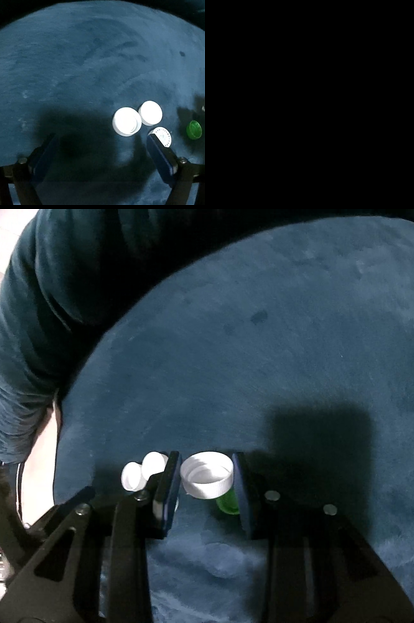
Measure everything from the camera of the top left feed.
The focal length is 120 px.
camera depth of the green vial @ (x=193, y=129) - 6 inches
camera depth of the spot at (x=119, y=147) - 5 inches
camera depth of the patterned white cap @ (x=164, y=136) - 5 inches
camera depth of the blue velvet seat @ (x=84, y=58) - 7 inches
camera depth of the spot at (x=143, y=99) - 6 inches
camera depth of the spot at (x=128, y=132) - 5 inches
